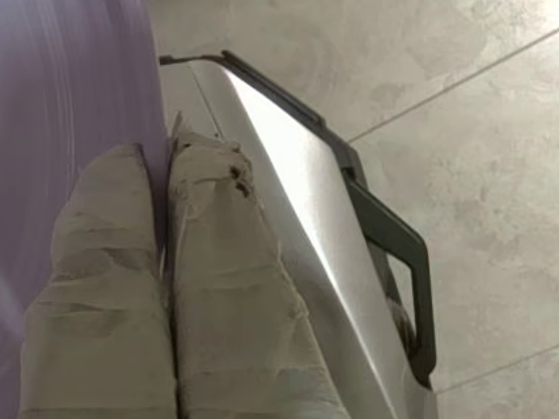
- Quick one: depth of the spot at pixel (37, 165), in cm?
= 15.8
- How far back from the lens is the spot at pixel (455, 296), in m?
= 1.098
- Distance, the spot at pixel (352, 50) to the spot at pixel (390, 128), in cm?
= 10.4
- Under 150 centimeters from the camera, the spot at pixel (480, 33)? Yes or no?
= Yes.
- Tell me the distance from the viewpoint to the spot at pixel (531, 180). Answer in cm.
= 106.1
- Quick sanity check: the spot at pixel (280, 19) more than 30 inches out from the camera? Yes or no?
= Yes.
